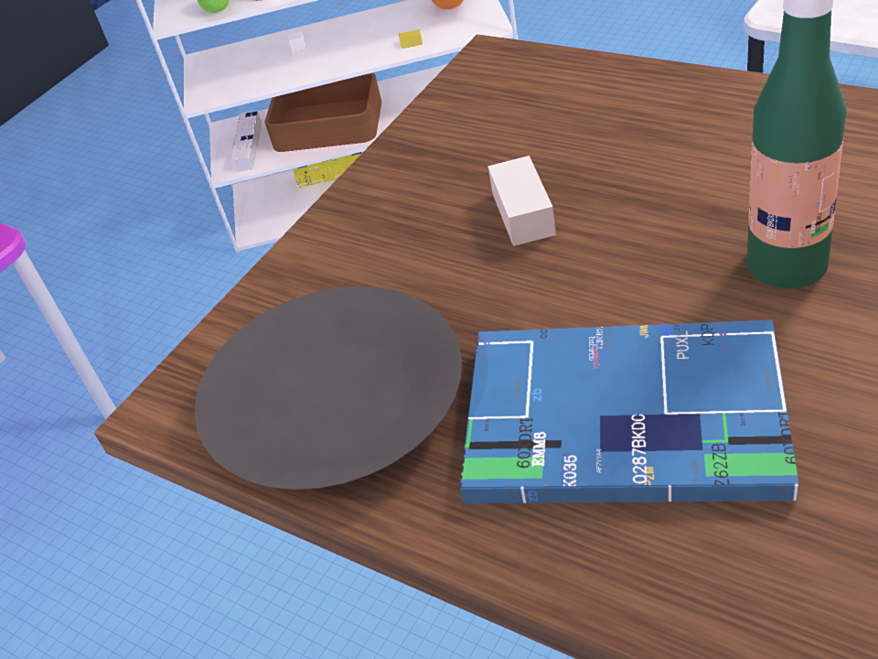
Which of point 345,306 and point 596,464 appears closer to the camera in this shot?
point 596,464

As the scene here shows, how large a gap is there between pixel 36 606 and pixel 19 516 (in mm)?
215

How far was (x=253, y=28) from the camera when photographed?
316.9 cm

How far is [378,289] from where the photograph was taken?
82.3 centimetres

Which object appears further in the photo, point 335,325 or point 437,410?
point 335,325

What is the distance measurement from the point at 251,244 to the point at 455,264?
1.580m

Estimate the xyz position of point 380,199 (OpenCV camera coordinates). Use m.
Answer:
(-0.054, -0.118, 0.951)

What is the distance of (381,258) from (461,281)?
0.080 meters

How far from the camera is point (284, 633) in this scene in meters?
1.647

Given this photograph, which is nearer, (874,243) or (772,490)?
(772,490)

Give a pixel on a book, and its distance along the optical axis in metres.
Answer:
(629,415), 0.700 metres

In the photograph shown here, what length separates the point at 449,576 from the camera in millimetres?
654

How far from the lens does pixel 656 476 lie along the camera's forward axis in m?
0.661

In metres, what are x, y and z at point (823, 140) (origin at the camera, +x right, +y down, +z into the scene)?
(0.256, -0.125, 0.692)

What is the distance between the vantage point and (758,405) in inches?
27.08

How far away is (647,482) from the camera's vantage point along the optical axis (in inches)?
25.93

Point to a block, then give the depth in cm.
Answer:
[521,200], 86.4 cm

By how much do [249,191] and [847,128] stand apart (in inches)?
71.75

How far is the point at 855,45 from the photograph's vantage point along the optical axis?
68.72 inches
